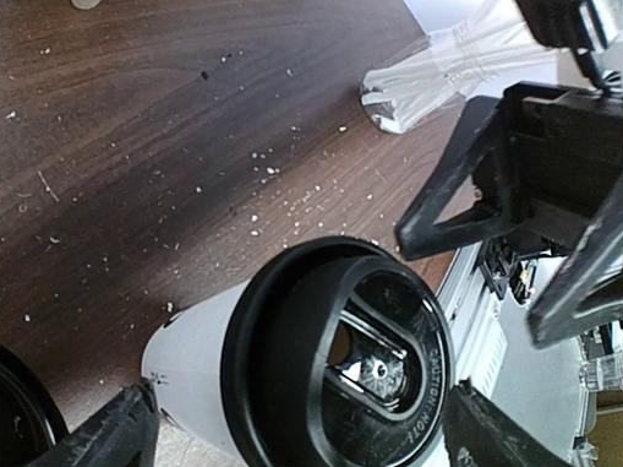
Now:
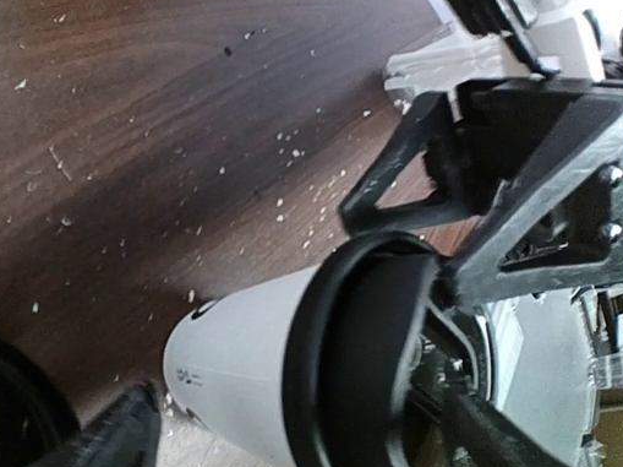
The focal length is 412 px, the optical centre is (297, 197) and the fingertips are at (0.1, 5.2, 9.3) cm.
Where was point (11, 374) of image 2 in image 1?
[6, 376]
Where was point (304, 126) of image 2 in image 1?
[279, 144]
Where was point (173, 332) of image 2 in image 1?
[150, 339]
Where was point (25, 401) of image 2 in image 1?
[18, 400]
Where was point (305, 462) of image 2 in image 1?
[242, 443]
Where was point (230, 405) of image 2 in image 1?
[189, 400]
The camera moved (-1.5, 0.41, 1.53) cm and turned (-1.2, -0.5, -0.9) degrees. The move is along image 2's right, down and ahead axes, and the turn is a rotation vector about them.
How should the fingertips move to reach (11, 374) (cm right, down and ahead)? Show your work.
Match in image 1: (6, 376)
Lens distortion: too large to triangulate
Estimated depth ~ 8.8 cm
Right of the camera ~ -7.9 cm
Down from the camera ~ 4.9 cm
Offset = (right, down, depth) - fingertips = (-7.9, 4.9, 8.8) - (0.1, 5.2, 9.3) = (-8.0, -0.3, -0.5) cm
Between the fingers? no
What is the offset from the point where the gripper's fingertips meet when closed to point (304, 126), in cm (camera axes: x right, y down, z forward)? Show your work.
Match in image 1: (279, 144)
Lens distortion: small
Without the rotation = (279, 144) rotated by (1.2, 0.5, 0.9) degrees = (283, 135)
Parallax in x = 283 - 304 = -21 px
Pixels from centre = 283 - 297 = -14 px
Depth = (focal length * move right - pixels from centre * move ahead) / parallax = (412 * (-1.5) - (-14) * 1.53) / (-21) = (-618 - (-21.42)) / (-21) = -596.58 / (-21) = 28.4 cm
Right of the camera = (x - centre x) * depth / focal length = (304 - 297) * 28.4 / 412 = 0.5 cm
Down from the camera = (y - centre y) * depth / focal length = (126 - 197) * 28.4 / 412 = -4.9 cm
Offset = (right, down, depth) - fingertips = (0.5, -4.9, 28.4) - (0.1, 5.2, 9.3) = (0.4, -10.1, 19.1) cm
Between the fingers? no
